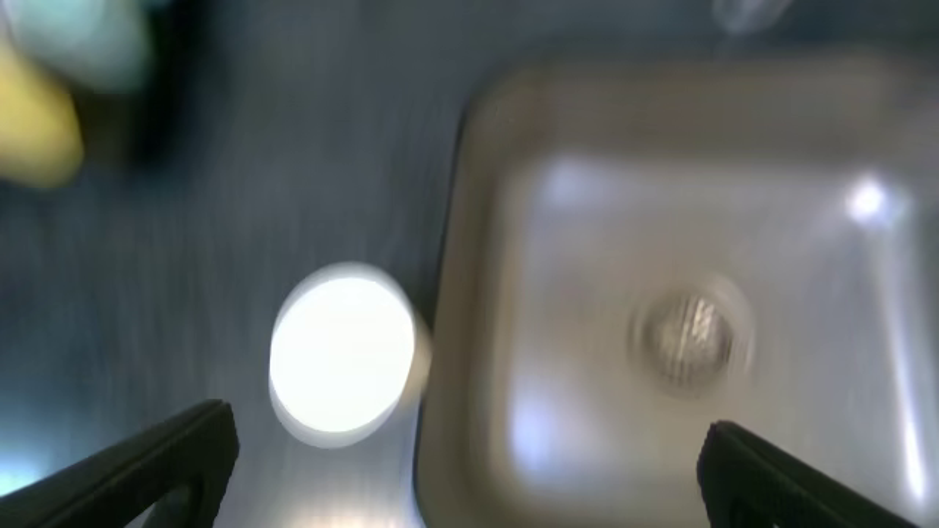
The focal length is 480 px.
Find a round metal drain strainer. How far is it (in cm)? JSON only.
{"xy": [685, 332], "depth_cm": 33.8}
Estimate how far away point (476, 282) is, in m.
0.365
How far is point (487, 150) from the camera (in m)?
0.372
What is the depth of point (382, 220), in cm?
36.6
